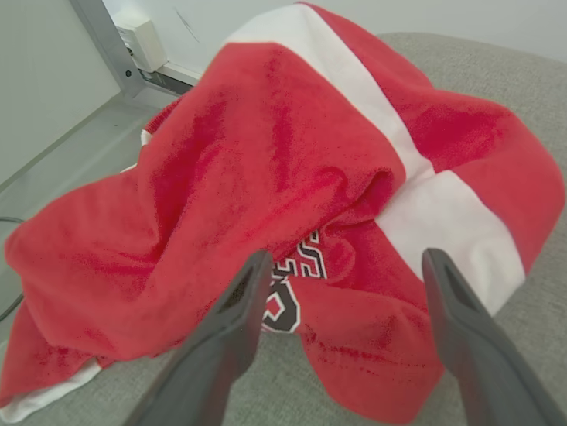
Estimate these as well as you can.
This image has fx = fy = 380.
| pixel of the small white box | column 141, row 43 |
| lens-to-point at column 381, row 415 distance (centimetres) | 11.0 |
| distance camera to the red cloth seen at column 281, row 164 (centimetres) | 15.1 |
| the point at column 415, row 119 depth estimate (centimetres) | 16.2 |
